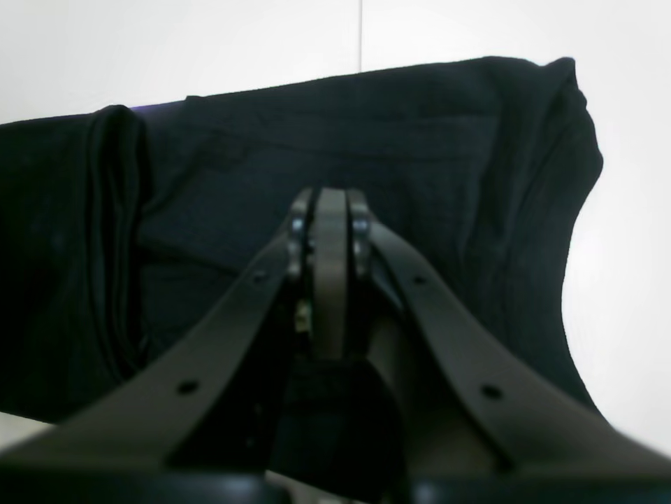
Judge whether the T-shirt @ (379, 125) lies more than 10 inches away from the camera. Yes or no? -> no
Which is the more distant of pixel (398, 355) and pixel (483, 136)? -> pixel (483, 136)
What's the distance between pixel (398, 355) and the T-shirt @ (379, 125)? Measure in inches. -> ~6.1 inches
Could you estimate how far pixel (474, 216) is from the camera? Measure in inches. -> ~7.5 inches
